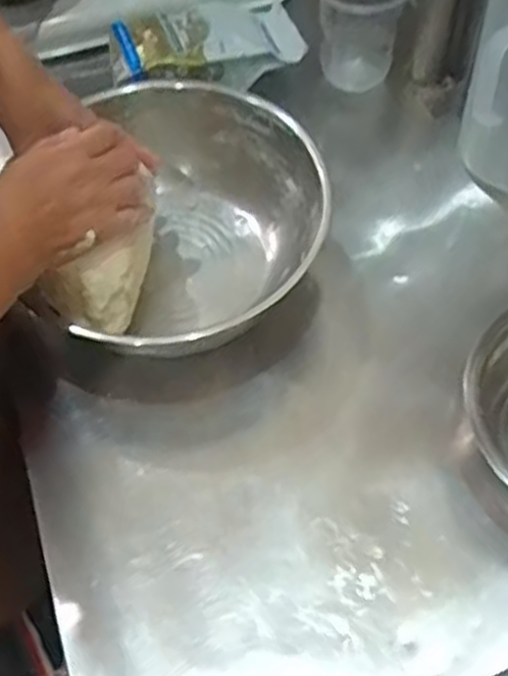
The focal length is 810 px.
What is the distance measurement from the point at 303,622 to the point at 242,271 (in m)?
0.311

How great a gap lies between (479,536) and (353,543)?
0.301 ft

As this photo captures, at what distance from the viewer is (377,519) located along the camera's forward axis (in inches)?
23.63

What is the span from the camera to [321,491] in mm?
609

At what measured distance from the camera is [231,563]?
1.925 ft

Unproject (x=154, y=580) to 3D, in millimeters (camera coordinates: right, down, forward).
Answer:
(-73, 177, 581)

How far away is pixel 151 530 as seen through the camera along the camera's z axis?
1.951 feet

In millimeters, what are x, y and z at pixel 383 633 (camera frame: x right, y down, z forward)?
(91, 209, 565)

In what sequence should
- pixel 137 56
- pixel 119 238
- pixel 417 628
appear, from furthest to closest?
pixel 137 56 > pixel 119 238 > pixel 417 628

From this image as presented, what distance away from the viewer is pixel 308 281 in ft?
2.488

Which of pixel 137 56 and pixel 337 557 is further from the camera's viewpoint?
pixel 137 56

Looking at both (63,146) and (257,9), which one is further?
(257,9)

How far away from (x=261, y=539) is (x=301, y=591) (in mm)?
47

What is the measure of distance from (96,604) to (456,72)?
2.042 ft

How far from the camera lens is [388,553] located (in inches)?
23.31

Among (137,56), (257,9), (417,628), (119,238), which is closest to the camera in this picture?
(417,628)

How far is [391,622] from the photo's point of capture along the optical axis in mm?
570

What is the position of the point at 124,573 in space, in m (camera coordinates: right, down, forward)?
(-0.094, 0.172, 0.581)

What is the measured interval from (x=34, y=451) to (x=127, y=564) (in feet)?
0.385

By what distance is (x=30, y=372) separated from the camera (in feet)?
2.149

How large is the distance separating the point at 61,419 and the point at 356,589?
262 mm

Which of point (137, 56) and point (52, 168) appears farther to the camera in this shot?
point (137, 56)

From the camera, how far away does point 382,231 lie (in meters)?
0.858
